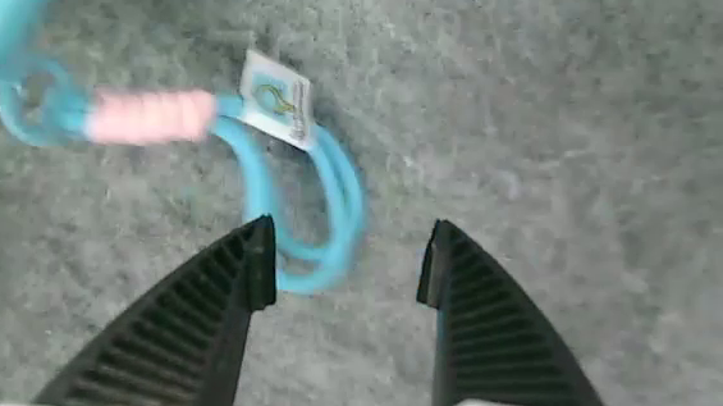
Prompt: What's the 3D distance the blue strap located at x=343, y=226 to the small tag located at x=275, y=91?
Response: 5.6 centimetres

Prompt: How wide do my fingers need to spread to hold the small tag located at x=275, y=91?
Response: 2.8 centimetres

